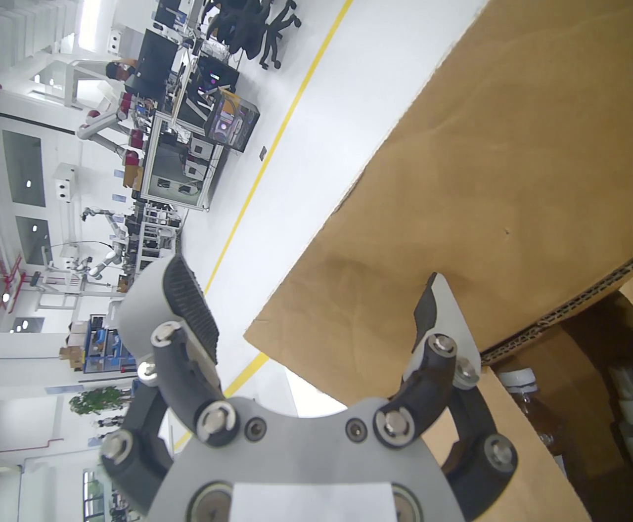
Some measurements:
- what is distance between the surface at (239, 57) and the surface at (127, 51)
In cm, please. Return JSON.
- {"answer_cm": 279.1}
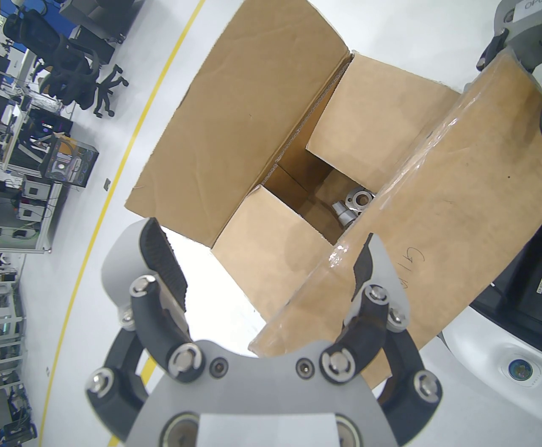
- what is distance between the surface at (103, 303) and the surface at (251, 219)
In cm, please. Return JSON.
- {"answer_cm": 230.6}
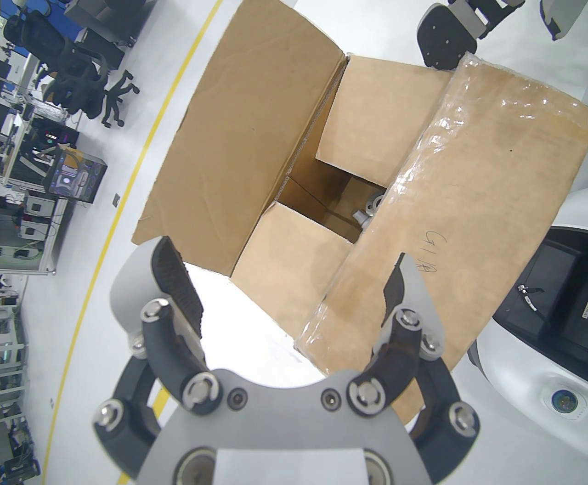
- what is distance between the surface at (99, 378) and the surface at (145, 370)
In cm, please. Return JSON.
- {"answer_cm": 271.0}
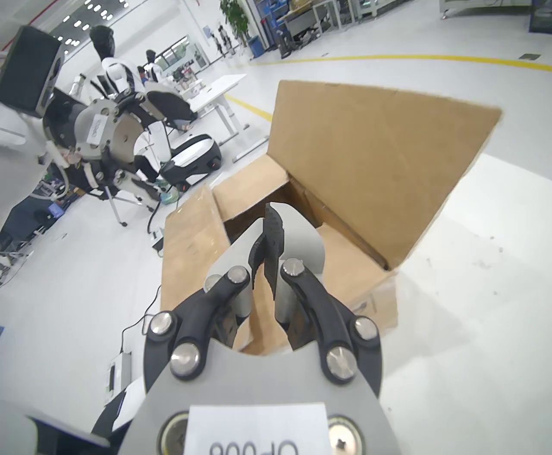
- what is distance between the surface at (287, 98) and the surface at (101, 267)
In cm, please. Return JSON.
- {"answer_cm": 250.9}
